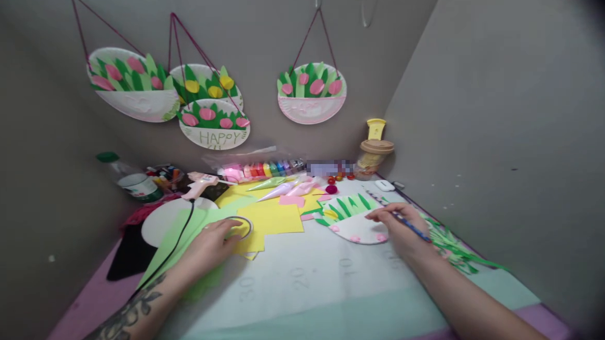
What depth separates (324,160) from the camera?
0.625 metres

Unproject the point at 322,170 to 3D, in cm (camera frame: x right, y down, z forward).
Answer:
(7.3, 0.3, 64.0)

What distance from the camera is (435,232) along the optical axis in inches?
16.70

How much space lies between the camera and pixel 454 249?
383 millimetres

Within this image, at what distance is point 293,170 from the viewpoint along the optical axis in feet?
1.900

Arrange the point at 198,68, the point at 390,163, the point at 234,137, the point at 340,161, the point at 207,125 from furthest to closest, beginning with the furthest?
the point at 340,161 → the point at 390,163 → the point at 234,137 → the point at 207,125 → the point at 198,68

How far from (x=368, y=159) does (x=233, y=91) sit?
45.0 cm

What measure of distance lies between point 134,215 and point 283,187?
39.7 cm

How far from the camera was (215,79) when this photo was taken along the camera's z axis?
36.0 centimetres

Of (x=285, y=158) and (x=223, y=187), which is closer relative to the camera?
(x=223, y=187)

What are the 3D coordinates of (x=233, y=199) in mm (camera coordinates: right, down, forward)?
(-210, 121, 468)

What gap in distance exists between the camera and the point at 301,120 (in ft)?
1.569

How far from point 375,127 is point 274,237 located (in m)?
0.522

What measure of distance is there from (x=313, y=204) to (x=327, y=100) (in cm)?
37.5

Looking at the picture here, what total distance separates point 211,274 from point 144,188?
0.320 metres

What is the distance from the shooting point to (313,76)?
395 millimetres

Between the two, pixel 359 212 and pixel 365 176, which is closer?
pixel 359 212

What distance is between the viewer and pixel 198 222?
37.8 cm

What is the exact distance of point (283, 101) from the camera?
17.06 inches

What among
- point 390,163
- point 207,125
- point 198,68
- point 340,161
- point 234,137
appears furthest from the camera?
point 340,161

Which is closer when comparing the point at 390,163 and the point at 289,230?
the point at 289,230

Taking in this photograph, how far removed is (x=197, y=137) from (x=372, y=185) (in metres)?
0.571

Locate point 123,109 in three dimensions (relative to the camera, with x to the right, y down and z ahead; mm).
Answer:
(-417, -189, 342)
